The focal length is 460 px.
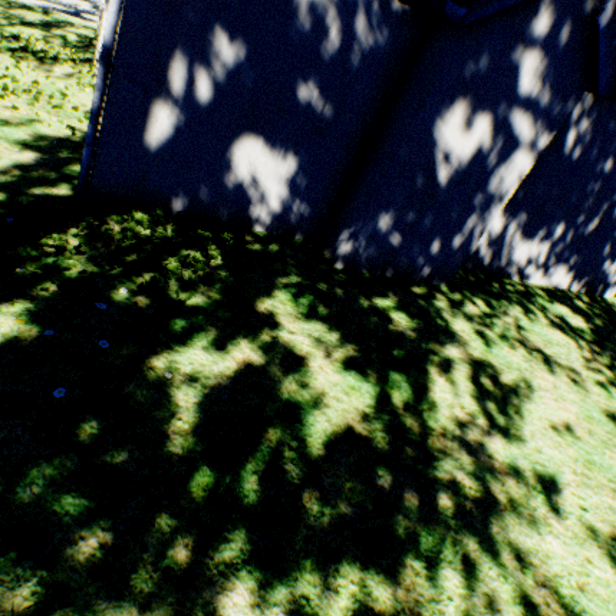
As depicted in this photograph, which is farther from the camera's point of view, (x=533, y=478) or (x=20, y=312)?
(x=533, y=478)

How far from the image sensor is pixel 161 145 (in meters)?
4.79

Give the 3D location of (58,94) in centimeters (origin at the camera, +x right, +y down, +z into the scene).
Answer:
(-412, -353, 687)

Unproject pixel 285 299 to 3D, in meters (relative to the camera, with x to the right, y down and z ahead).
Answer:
(-0.28, -0.12, 4.99)

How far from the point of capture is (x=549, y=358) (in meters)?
6.60

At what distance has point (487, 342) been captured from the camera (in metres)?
6.20

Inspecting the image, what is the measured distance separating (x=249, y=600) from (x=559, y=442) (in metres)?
3.77

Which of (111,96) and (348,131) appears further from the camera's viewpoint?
(348,131)

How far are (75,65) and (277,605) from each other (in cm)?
970

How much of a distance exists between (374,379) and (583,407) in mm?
2963

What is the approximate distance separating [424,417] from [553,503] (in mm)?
1212

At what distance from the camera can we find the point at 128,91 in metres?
4.30

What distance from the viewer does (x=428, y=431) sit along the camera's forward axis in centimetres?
432

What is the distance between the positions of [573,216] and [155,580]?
8163mm

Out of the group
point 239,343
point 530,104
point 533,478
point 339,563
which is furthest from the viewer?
point 530,104

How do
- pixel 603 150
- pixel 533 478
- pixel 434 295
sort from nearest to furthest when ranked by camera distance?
pixel 533 478 → pixel 434 295 → pixel 603 150

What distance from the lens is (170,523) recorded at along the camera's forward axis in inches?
106

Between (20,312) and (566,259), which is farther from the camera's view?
(566,259)

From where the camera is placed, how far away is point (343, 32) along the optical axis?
4679mm

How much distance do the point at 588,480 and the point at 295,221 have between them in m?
4.14

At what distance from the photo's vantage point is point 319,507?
10.6 ft

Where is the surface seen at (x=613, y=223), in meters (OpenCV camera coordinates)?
(5.30, -1.55, 8.53)

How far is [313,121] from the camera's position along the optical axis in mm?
5234
